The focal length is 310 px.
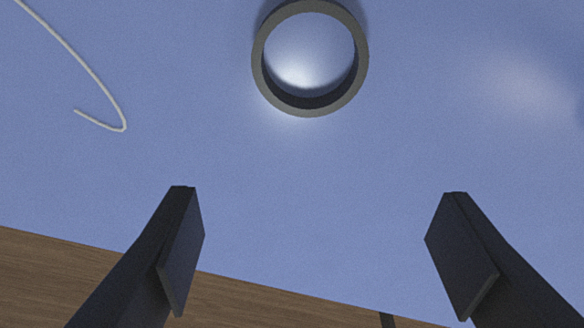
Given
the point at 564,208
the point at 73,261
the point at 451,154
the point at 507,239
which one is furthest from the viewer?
the point at 73,261

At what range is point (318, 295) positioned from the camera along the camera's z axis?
48.1cm

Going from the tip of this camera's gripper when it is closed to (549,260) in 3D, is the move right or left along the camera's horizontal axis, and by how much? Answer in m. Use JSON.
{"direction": "right", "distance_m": 0.341}

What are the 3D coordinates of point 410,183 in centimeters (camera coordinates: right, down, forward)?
(13.1, 2.2, 34.2)

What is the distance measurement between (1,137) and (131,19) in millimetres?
202

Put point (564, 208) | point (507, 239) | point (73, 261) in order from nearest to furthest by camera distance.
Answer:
1. point (564, 208)
2. point (507, 239)
3. point (73, 261)

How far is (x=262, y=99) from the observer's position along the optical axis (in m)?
0.28

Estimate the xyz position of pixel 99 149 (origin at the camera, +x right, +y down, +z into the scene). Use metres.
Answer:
(-0.200, -0.015, 0.321)

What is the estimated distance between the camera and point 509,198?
35.2cm

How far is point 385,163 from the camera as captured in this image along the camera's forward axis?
326 mm

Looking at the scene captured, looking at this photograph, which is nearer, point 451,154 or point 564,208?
point 451,154

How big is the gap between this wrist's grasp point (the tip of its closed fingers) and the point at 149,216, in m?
0.34

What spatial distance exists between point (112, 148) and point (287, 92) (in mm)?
192

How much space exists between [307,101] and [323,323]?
1980 mm

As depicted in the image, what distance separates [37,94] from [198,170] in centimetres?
15.9

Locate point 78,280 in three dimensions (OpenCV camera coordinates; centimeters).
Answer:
(-116.7, 63.7, 169.3)

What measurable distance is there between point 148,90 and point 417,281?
432mm

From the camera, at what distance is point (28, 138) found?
12.39 inches

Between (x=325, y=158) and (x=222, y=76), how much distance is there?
0.428 ft

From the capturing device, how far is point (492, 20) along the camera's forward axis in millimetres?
241

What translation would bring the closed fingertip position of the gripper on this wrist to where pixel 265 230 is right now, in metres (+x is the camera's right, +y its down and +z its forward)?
(-0.041, 0.068, 0.292)

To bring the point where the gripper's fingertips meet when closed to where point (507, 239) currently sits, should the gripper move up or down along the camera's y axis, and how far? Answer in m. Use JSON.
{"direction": "down", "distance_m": 0.080}

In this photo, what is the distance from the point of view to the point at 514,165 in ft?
1.06

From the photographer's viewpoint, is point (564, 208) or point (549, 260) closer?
point (564, 208)

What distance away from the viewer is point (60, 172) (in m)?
0.34

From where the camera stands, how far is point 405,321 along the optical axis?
6.236 ft
